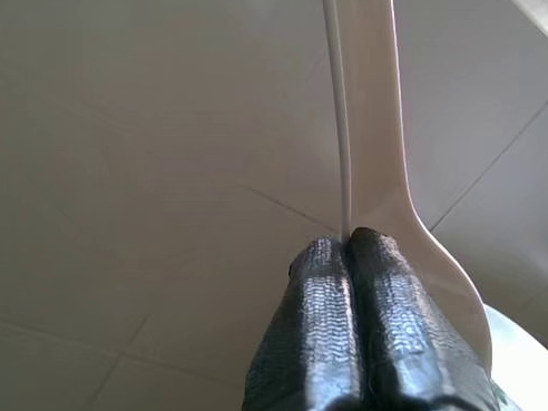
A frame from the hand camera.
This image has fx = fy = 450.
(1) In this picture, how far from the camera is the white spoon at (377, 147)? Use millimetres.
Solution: 116
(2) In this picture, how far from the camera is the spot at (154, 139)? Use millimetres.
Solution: 367
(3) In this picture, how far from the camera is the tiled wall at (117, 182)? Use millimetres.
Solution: 382
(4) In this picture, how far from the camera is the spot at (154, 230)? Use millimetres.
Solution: 408
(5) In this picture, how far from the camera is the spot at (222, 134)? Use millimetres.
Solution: 370
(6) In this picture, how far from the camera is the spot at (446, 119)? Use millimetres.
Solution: 388
